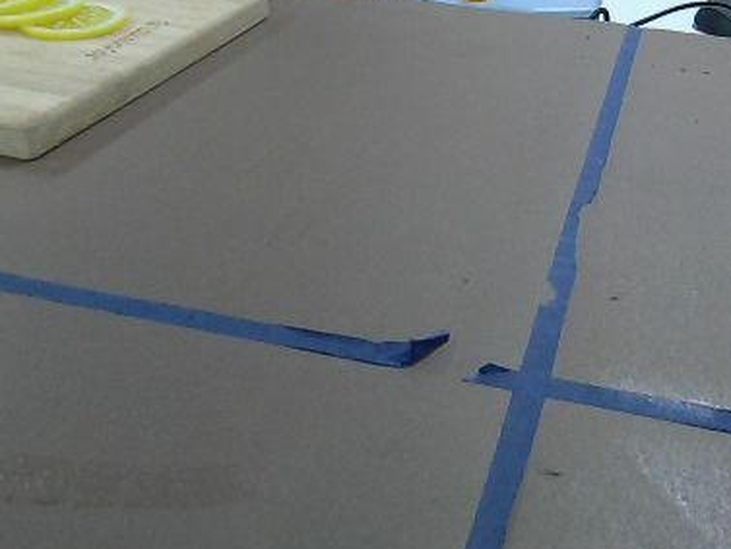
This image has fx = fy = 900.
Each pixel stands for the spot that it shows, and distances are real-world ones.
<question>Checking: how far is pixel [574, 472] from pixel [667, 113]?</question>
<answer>Around 0.284 m.</answer>
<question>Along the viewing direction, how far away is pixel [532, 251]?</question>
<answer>Around 0.349 m.</answer>
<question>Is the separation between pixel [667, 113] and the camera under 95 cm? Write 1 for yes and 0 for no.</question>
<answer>1</answer>
